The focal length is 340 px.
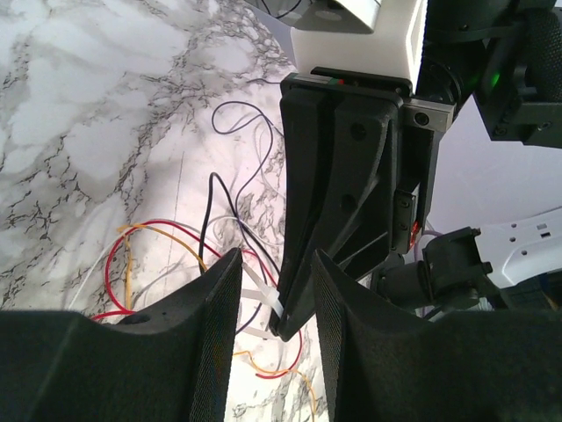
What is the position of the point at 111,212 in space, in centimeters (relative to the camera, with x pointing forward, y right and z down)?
(25.1, -12.4, 0.0)

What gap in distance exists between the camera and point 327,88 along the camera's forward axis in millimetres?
150

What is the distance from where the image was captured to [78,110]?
0.860ft

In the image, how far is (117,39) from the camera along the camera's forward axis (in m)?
0.317

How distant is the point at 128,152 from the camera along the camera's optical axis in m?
0.281

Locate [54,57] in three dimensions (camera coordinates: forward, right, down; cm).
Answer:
(26.4, -17.6, -12.0)

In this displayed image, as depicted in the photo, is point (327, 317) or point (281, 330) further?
point (281, 330)

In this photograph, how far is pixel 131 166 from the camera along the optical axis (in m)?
0.278

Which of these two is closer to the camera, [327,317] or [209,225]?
[327,317]

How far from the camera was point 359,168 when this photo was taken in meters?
0.147

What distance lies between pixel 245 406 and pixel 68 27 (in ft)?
1.120

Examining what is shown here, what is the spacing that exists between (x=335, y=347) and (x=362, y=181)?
0.081m

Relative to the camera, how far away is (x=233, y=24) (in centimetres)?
47.9

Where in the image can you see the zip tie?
(267,295)

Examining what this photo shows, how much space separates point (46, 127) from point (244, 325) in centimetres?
21.6

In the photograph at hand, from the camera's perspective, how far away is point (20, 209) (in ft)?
0.688

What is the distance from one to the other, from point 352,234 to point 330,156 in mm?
46

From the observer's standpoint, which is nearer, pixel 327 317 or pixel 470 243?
pixel 327 317
